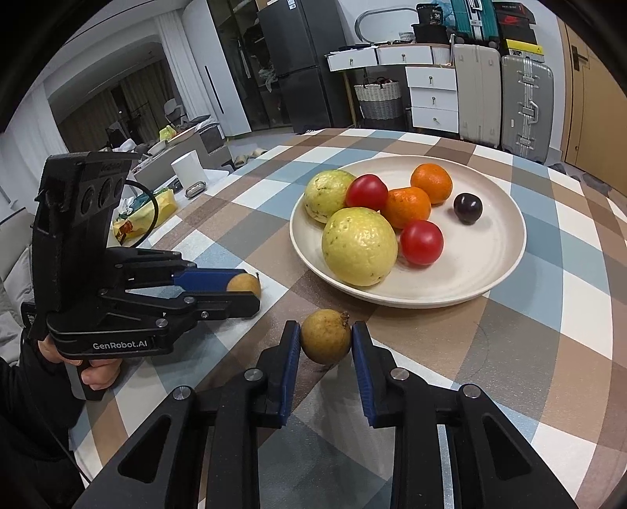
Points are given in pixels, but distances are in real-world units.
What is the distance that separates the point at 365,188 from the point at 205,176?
0.743 metres

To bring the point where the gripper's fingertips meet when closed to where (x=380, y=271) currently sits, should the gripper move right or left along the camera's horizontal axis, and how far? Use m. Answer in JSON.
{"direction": "right", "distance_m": 0.033}

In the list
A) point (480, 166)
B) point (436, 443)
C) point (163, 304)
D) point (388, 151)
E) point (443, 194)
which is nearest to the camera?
point (436, 443)

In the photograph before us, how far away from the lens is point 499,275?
13.1 cm

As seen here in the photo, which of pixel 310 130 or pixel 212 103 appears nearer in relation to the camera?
pixel 310 130

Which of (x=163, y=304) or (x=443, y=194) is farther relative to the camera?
(x=443, y=194)

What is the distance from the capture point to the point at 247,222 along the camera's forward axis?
278 mm

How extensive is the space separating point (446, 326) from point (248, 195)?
312 mm

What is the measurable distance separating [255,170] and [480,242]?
15.02 inches

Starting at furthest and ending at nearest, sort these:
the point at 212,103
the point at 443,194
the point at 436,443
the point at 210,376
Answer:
the point at 212,103 > the point at 443,194 > the point at 210,376 > the point at 436,443

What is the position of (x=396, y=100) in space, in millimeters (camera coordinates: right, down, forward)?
(573, -1366, 1511)

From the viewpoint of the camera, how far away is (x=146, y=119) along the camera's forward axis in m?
2.962

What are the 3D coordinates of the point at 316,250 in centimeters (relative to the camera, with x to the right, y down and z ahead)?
(-0.7, -1.6, 19.8)

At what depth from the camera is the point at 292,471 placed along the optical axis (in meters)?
0.098

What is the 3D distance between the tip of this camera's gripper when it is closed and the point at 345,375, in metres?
0.029

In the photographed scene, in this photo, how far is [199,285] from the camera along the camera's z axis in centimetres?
17.5

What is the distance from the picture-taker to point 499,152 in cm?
28.8

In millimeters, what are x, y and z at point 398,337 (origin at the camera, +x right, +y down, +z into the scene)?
(47, 42, 143)

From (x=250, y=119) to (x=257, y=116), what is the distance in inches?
6.70

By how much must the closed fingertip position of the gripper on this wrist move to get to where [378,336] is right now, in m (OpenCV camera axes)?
(0.033, 0.006, 0.018)

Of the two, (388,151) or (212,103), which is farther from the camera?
(212,103)

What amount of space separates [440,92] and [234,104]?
2619mm

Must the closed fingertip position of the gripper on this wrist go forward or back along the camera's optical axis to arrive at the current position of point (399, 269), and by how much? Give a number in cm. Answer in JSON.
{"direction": "forward", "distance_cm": 4.6}

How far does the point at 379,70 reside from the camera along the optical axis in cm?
145.6

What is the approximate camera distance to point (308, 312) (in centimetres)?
17.1

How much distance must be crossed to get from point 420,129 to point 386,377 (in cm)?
206.3

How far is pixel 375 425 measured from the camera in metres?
0.066
